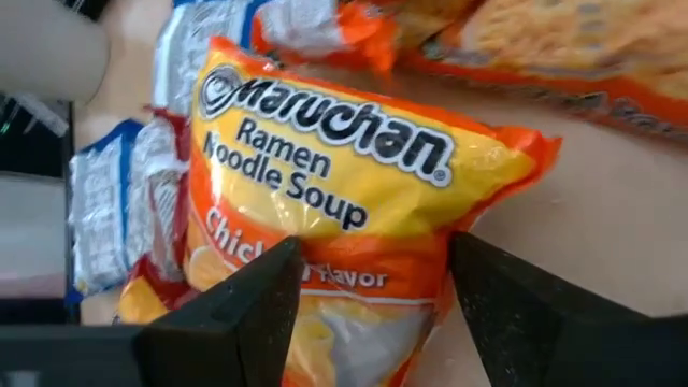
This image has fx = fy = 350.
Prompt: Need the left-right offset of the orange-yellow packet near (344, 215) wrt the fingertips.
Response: left: 1.0 centimetres

